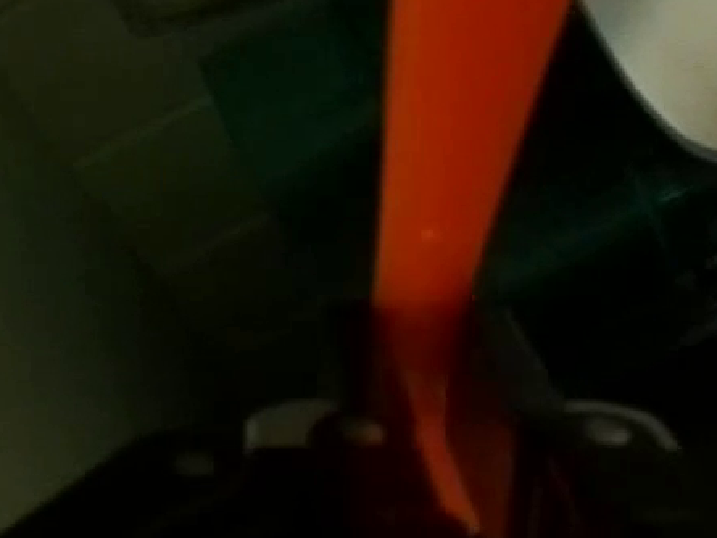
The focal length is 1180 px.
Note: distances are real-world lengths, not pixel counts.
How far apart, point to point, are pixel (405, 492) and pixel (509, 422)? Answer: ~1.1 inches.
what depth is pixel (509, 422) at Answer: ~5.6 inches.
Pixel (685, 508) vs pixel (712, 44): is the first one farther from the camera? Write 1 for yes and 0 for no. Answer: 0
